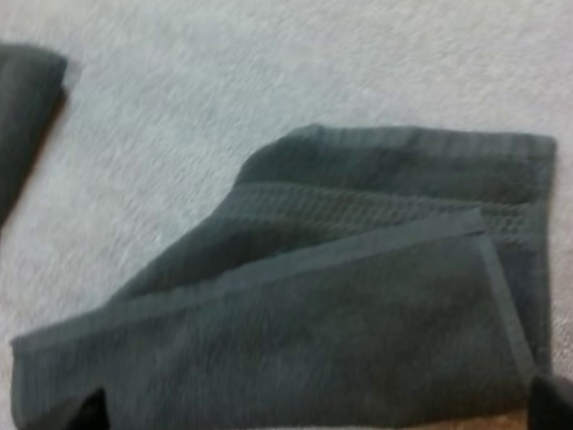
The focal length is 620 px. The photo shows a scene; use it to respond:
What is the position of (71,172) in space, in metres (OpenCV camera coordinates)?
(-0.150, -0.030, 0.435)

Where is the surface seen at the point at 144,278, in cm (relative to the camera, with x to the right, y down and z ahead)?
(-9.1, 4.0, 39.6)

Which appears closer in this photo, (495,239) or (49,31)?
(495,239)

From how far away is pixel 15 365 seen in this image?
1.320 ft

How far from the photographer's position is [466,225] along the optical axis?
1.176 feet

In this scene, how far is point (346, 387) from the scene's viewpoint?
1.144 feet

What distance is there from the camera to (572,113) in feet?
1.205

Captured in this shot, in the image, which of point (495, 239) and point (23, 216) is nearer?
point (495, 239)

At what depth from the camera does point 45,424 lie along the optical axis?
85mm

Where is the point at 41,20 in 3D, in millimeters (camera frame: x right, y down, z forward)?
(-188, -148, 479)

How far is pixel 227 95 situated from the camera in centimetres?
42.4

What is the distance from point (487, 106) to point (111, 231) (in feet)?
0.832

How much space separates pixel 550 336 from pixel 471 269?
5.3 centimetres

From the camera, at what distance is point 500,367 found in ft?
1.088

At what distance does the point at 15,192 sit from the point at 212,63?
0.165 metres

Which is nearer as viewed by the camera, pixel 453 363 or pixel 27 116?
pixel 453 363

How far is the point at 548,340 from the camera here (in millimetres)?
333

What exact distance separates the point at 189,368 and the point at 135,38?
241mm

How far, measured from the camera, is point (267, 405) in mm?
358

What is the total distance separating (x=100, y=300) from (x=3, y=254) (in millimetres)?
82

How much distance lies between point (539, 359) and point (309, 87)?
0.216 m
